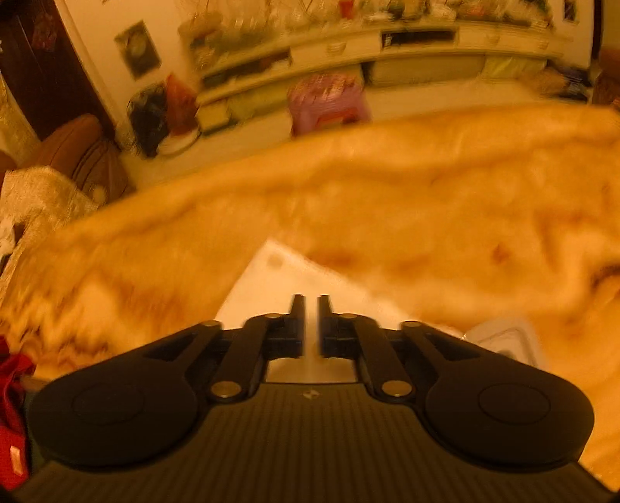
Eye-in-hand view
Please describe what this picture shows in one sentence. A black two-fingered gripper is positioned over a glossy orange-brown table bearing a flat white item, with a blurred, cluttered room in the background.
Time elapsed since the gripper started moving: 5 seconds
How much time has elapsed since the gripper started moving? The elapsed time is 5 seconds.
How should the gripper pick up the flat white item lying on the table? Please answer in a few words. Pinch it gently by an edge.
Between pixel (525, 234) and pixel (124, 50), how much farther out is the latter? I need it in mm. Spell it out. One thousand one hundred thirty-one millimetres
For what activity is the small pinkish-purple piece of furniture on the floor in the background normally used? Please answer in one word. Sitting
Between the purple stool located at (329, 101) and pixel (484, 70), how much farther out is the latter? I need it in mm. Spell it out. Four hundred forty-nine millimetres
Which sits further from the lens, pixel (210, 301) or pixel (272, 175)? Pixel (272, 175)
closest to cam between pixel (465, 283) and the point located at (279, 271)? Pixel (465, 283)
